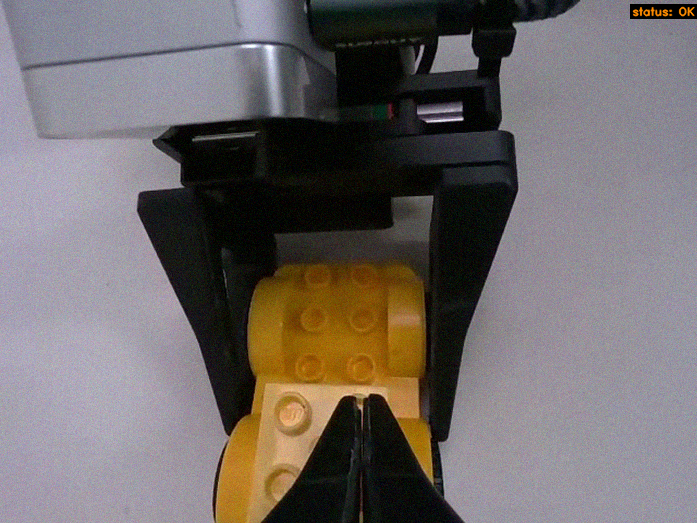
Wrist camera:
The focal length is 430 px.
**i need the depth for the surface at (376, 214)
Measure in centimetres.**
About 16.2 centimeters.

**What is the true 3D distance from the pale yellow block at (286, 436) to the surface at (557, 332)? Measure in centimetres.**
About 10.8 centimeters.

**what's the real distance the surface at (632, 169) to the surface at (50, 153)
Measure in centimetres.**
About 30.0 centimeters.

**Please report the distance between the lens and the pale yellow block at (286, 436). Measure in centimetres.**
About 10.3 centimeters.

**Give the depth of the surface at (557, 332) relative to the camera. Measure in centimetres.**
About 15.7 centimeters.

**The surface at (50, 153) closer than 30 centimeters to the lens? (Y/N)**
Y.

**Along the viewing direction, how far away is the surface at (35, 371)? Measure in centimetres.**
About 16.0 centimeters.

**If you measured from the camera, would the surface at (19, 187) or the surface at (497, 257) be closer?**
The surface at (497, 257).

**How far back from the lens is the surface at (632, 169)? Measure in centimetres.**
About 20.0 centimeters.

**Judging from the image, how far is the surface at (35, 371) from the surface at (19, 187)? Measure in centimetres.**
About 11.0 centimeters.

